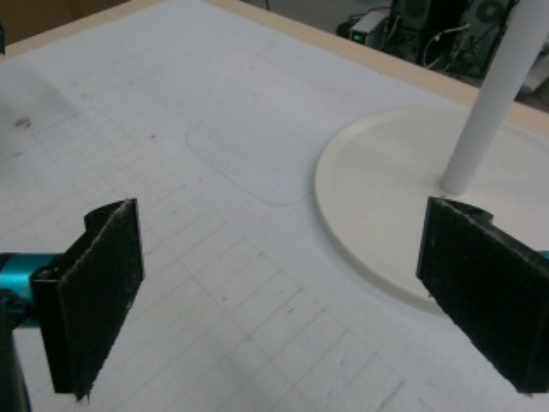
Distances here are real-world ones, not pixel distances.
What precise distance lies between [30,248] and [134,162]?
0.374ft

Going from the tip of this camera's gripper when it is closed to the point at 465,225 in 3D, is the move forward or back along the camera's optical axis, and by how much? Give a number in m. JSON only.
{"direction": "back", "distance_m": 0.026}

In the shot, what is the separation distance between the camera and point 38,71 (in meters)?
0.459

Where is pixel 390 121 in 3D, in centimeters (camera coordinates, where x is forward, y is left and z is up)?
(35.1, -10.5, 7.8)

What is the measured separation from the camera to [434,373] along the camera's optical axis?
21.6 cm

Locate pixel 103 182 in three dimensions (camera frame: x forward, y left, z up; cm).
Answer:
(31.9, 15.2, 2.1)

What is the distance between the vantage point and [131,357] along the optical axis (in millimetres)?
220

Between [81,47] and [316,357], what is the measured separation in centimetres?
51.2

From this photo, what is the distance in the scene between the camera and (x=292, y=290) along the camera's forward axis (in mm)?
250

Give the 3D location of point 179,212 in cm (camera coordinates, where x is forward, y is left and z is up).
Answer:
(29.6, 7.7, -0.5)

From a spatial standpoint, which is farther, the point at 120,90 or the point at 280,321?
the point at 120,90

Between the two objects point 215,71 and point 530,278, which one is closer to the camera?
point 530,278

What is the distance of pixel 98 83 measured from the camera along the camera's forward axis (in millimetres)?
433

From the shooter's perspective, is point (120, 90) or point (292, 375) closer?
point (292, 375)

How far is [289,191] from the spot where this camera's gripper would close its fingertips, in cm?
19.9

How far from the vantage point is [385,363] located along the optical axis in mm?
220

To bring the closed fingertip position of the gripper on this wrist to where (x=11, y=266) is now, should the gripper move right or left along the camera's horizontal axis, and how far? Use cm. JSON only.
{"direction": "left", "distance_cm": 5.0}

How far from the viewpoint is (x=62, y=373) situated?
6.3cm

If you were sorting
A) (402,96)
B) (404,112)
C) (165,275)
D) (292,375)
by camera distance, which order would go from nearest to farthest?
(292,375) < (165,275) < (404,112) < (402,96)

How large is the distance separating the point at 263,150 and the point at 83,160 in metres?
0.172

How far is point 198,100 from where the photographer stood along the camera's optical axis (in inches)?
15.80

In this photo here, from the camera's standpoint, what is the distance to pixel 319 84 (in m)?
0.415

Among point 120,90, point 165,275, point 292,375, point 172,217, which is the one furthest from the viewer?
point 120,90

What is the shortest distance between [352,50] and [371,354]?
1.295 ft

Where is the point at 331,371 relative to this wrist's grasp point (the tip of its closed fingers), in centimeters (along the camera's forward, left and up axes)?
(10.4, -3.3, -8.8)

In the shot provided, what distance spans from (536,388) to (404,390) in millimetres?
156
